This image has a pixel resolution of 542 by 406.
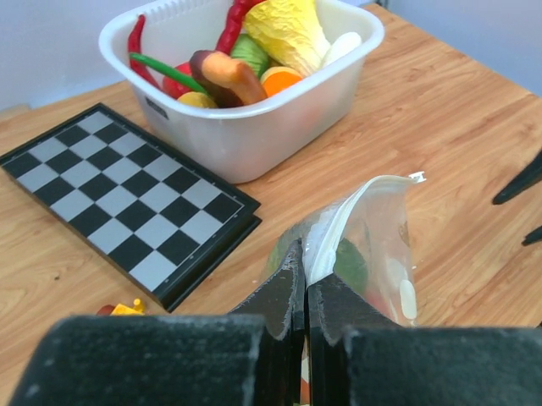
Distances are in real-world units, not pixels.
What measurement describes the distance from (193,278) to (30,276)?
0.188m

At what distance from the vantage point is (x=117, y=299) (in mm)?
421

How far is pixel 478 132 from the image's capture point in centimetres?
58.4

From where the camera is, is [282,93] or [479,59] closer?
[282,93]

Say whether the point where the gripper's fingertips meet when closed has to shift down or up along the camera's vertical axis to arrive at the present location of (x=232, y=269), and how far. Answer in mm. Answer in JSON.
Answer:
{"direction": "down", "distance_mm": 60}

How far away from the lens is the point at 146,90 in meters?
0.425

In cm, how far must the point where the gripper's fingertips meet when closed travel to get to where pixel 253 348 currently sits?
11.7

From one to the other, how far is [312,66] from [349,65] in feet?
0.404

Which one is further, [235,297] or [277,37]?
[277,37]

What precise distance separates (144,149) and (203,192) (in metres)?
0.116

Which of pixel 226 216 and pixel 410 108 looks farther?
pixel 410 108

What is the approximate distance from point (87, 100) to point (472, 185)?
2.078 ft

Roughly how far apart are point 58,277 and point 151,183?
0.482 feet

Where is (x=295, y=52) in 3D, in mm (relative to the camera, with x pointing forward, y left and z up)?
(560, -38, 230)

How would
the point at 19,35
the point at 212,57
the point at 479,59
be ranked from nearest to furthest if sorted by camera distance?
the point at 212,57
the point at 19,35
the point at 479,59

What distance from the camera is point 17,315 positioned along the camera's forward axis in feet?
1.360

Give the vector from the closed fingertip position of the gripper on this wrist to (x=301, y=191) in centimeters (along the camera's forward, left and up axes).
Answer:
(36.4, -2.9, 3.5)

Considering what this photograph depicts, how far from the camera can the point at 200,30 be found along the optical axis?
58.9cm

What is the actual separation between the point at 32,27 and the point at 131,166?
0.941 feet

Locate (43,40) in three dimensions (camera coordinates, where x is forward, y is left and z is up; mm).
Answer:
(600, 347, 250)

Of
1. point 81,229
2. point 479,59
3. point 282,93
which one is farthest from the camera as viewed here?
point 479,59

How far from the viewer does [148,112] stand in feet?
1.669

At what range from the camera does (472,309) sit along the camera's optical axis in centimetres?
39.6

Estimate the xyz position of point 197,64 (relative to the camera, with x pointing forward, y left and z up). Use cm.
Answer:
(36.1, 6.9, 13.3)

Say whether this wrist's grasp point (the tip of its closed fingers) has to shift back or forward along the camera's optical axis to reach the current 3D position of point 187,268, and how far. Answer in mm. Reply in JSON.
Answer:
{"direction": "forward", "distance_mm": 252}

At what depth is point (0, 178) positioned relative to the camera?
0.539m

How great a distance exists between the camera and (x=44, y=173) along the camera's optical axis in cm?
49.2
